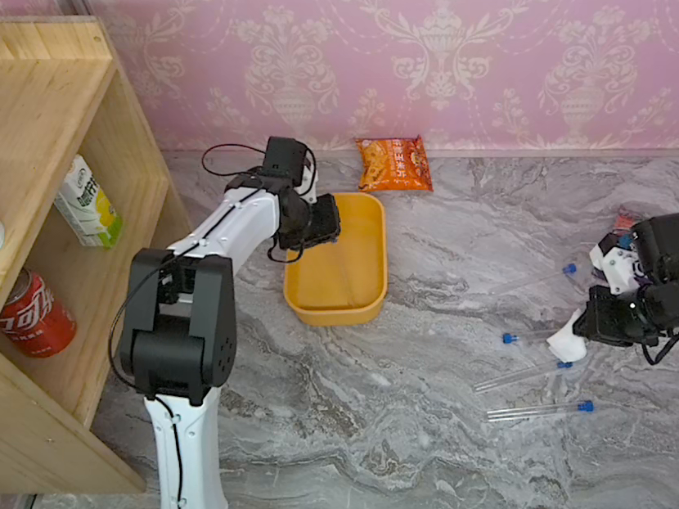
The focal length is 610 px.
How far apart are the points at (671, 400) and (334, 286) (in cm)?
55.0
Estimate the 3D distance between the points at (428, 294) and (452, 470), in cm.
28.8
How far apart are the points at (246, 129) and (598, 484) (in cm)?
88.3
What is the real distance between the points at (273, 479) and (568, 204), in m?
0.698
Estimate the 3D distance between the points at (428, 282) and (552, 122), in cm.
42.2
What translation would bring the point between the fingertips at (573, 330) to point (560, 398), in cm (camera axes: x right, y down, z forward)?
-0.6, 11.2, 4.8
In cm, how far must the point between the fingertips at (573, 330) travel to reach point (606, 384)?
13.3
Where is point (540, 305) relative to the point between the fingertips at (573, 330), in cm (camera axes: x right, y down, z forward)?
-1.4, -1.1, 15.3
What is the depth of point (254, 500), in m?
0.825
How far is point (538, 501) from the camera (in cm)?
82.1
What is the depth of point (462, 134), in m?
1.230
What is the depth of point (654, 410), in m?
0.898
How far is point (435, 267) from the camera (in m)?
1.066
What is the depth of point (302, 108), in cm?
117.9
